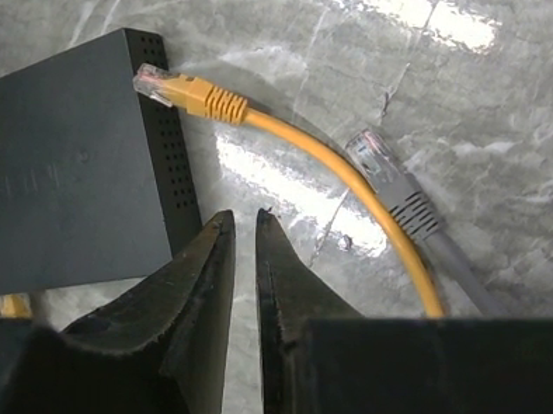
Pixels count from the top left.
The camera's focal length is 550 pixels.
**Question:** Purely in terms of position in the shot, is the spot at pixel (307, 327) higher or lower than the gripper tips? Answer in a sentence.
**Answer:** In the shot, the spot at pixel (307, 327) appears lower than the gripper tips.

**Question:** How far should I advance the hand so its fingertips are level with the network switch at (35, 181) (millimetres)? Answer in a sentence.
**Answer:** The along-axis distance from the fingertips to the network switch at (35, 181) works out to 66 millimetres.

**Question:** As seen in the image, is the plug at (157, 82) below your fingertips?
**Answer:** No.

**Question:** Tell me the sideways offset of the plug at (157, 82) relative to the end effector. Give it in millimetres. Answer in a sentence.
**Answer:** To line the gripper up with the plug at (157, 82), it needs to move 34 millimetres left.

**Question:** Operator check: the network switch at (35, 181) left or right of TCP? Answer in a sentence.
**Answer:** Compared with the jaws, the network switch at (35, 181) is off to the left.

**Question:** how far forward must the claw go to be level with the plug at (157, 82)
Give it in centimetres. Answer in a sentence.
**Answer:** The forward offset of the plug at (157, 82) from the gripper's fingertips along the approach axis is 7.2 centimetres.

